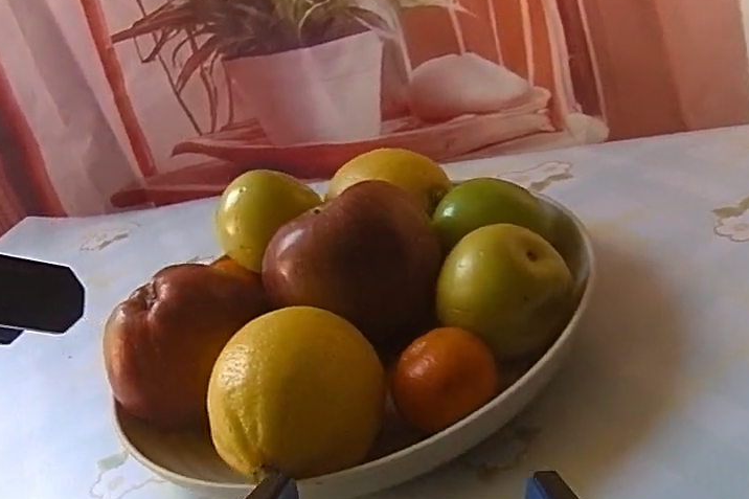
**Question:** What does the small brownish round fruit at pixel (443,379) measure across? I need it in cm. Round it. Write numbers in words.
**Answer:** three centimetres

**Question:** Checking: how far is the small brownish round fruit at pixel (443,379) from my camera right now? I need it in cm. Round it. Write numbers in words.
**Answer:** twenty-three centimetres

